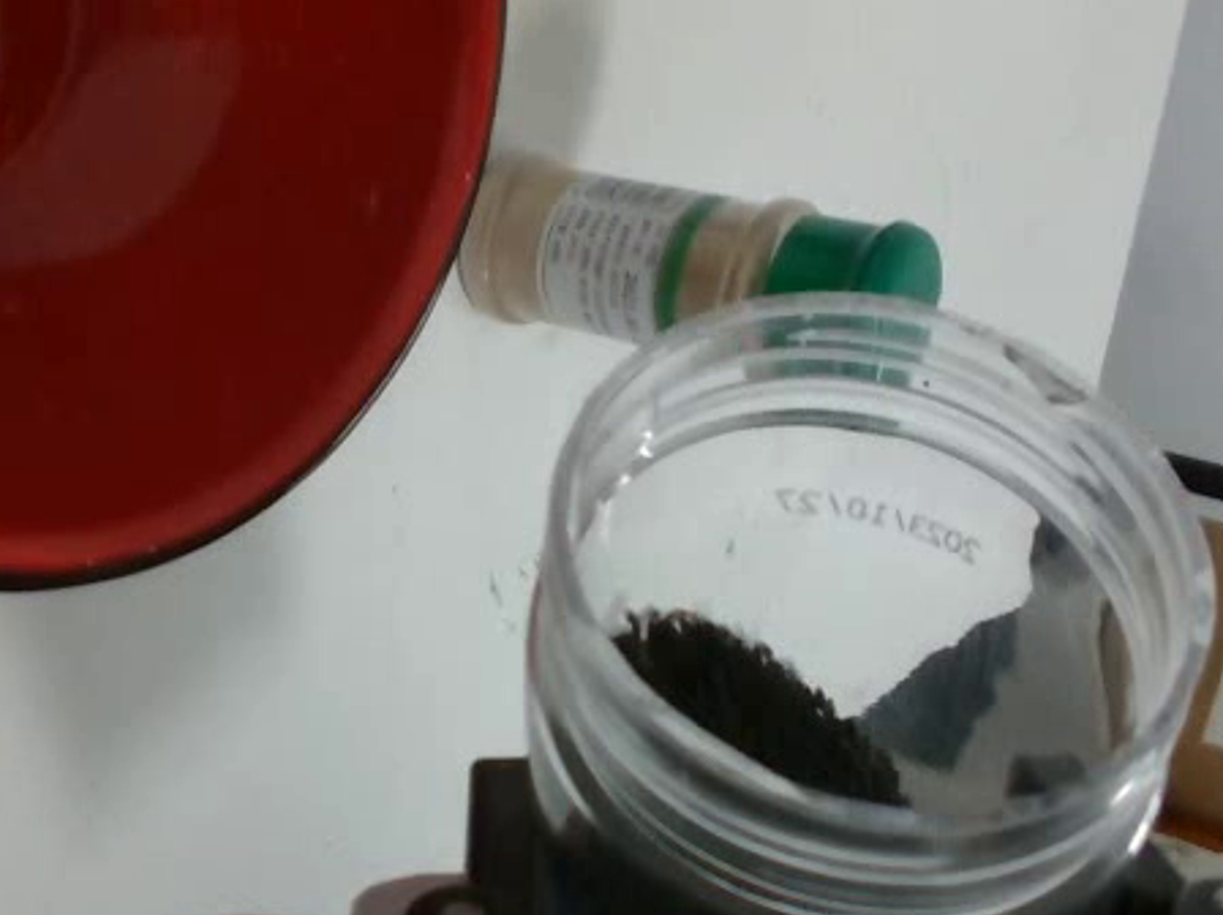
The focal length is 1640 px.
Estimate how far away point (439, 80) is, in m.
0.271
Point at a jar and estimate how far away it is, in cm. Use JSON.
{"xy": [864, 483], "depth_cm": 18.3}
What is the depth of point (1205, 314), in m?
1.051
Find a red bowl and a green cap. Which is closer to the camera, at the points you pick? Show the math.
Red bowl: at (36, 273), depth ≈ 26.7 cm
Green cap: at (823, 251), depth ≈ 32.1 cm
Compare the depths: 26.7 < 32.1
Closer: red bowl
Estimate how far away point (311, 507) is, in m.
0.358
